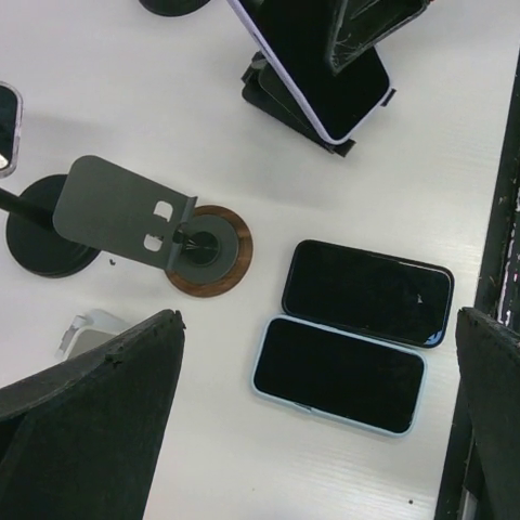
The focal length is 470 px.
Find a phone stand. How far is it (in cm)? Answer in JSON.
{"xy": [122, 213], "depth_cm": 37.4}
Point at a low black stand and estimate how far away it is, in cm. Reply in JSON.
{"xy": [53, 257], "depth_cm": 47.8}
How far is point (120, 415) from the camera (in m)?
0.102
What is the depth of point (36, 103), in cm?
54.0
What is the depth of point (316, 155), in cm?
47.9
